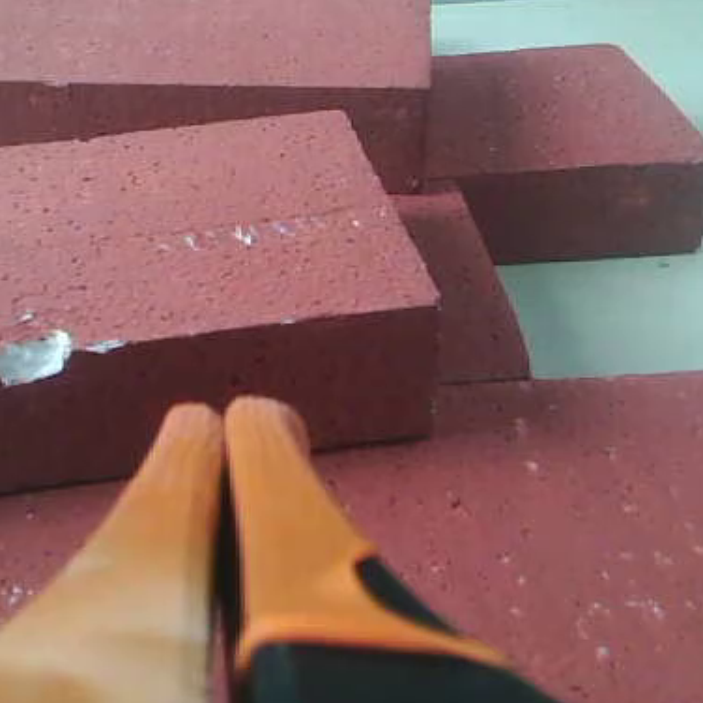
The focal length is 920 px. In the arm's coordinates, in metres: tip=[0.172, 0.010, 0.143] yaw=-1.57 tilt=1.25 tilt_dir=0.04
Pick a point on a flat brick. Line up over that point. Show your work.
Flat brick: pixel (647, 528)
Where the gripper would land: (259, 700)
Error right in the image: about 0.101 m
Error up in the image: about 0.067 m
Image right, in the arm's axes = (cos(yaw), sin(yaw)) = (cos(-1.57), sin(-1.57)) = (0.001, -1.000)
Image up, in the arm's axes = (-sin(yaw), cos(yaw)) = (1.000, 0.001)
Move = error right * image right + error up * image up = 0.101 * (0.001, -1.000) + 0.067 * (1.000, 0.001) = (0.067, -0.101) m
New position = tip + move = (0.172, 0.010) + (0.067, -0.101) = (0.239, -0.091) m
Length of the move = sqrt(0.067^2 + (-0.101)^2) = 0.121 m
Lined up already (within 0.02 m)? 0.121 >= 0.02, so no
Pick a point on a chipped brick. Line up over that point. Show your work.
Chipped brick: pixel (14, 311)
Where the gripper would land: (259, 700)
Error right in the image: about -0.064 m
Error up in the image: about 0.107 m
Image right, in the arm's axes = (cos(yaw), sin(yaw)) = (cos(-1.57), sin(-1.57)) = (0.001, -1.000)
Image up, in the arm's axes = (-sin(yaw), cos(yaw)) = (1.000, 0.001)
Move = error right * image right + error up * image up = -0.064 * (0.001, -1.000) + 0.107 * (1.000, 0.001) = (0.107, 0.064) m
New position = tip + move = (0.172, 0.010) + (0.107, 0.064) = (0.279, 0.074) m
Length of the move = sqrt(0.107^2 + 0.064^2) = 0.125 m
Lined up already (within 0.02 m)? 0.125 >= 0.02, so no
